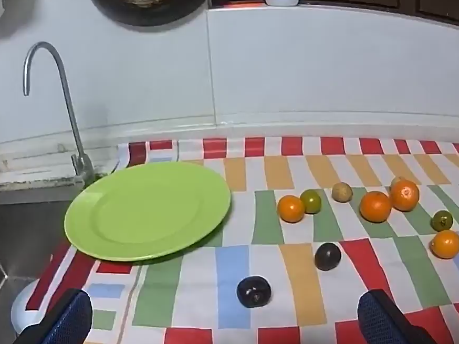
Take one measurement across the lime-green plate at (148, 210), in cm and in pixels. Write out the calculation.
Actual size ≈ 21.5 cm
Edge pixels: (65, 232), (229, 191)
Size in pixels = sqrt((229 - 65)^2 + (232 - 191)^2) = 169 px
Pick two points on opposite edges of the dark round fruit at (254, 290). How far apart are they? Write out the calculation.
Actual size ≈ 3.0 cm
Edge pixels: (237, 294), (270, 288)
Size in pixels = sqrt((270 - 237)^2 + (294 - 288)^2) = 34 px
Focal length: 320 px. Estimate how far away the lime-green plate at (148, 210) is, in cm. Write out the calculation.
Depth = focal length * actual size / size in pixels = 320 * 21.5 / 169 = 40.7 cm
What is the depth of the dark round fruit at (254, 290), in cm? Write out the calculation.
Depth = focal length * actual size / size in pixels = 320 * 3.0 / 34 = 28.2 cm
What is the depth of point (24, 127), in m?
0.56
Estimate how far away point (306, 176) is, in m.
0.48
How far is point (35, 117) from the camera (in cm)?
54.9
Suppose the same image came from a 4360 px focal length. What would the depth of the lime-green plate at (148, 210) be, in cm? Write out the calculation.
Depth = focal length * actual size / size in pixels = 4360 * 21.5 / 169 = 554.7 cm
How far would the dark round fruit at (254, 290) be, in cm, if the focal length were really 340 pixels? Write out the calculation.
Depth = focal length * actual size / size in pixels = 340 * 3.0 / 34 = 30.0 cm
